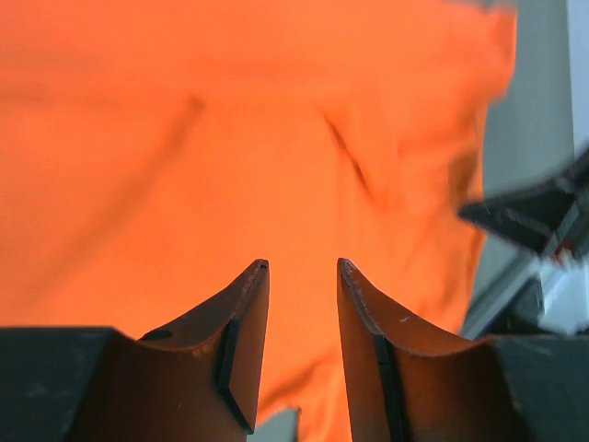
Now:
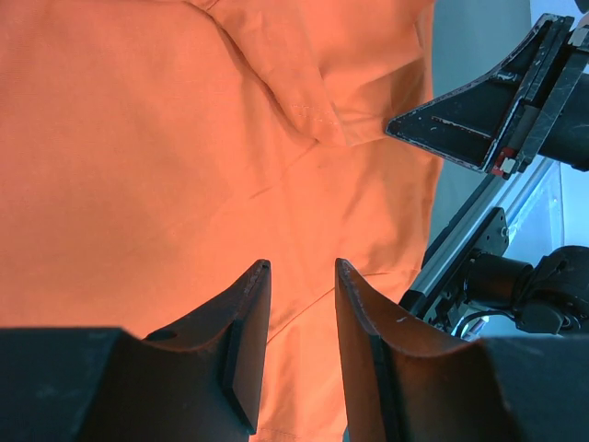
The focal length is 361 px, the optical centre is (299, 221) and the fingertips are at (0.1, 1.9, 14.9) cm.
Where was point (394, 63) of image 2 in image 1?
[452, 151]
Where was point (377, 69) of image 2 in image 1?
[439, 156]
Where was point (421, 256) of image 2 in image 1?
[463, 312]
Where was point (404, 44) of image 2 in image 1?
[461, 137]
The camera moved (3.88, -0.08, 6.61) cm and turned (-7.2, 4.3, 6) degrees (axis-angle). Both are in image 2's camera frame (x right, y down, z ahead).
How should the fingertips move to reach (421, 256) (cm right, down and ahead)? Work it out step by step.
Same point in image 1: (463, 312)
Lens distortion: small, but the shift is too small to rely on once the turn is undone
Depth ≈ 34.5 cm
Right of the camera = (x - centre x) × depth / focal length = (421 - 299) × 34.5 / 361 = 11.7 cm
Down from the camera = (y - centre y) × depth / focal length = (256 - 221) × 34.5 / 361 = 3.3 cm
From the fingertips = (right, down, depth) - fingertips = (11.7, 3.3, 34.5) - (0.1, 1.9, 14.9) = (11.6, 1.4, 19.6) cm
Would closing now pinch that exact spot? no
